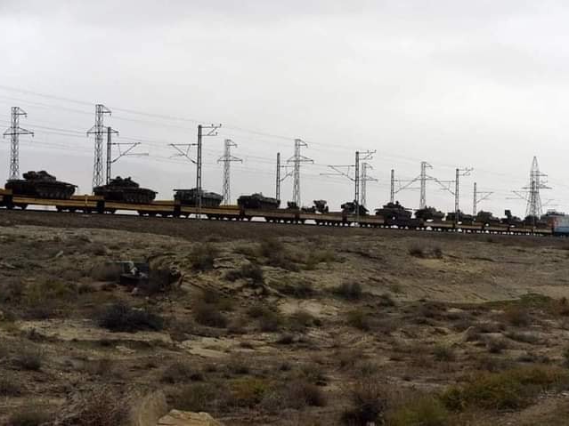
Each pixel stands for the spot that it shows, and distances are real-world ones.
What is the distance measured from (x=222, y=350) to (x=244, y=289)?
25.9ft

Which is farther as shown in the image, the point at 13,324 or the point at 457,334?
the point at 457,334

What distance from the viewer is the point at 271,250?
1377 inches

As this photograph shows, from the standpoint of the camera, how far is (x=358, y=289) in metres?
31.6

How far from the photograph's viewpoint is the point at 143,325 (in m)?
22.1

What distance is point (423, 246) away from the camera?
157ft

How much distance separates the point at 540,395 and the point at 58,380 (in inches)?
355

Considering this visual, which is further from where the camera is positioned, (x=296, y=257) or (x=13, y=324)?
(x=296, y=257)

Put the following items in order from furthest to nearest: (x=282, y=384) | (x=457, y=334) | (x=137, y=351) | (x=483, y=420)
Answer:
(x=457, y=334)
(x=137, y=351)
(x=282, y=384)
(x=483, y=420)

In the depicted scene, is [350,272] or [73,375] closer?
[73,375]

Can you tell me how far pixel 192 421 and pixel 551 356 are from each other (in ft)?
44.0

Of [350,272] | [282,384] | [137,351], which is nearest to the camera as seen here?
[282,384]

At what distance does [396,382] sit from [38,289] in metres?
13.5

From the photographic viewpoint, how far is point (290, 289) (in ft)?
97.2

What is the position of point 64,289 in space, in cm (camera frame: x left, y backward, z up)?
(710, -2581, -247)

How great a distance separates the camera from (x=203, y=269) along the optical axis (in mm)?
29525

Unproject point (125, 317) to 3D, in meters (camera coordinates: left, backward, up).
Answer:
(4.39, -21.99, -2.87)

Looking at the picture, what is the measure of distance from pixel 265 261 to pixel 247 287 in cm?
427

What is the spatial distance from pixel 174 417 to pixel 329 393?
542cm

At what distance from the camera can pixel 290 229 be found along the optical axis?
5072cm

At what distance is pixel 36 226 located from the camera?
35.3m

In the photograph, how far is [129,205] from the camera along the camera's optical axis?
52.2m

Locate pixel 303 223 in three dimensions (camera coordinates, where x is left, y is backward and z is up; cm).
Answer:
(-155, -6598, -89)
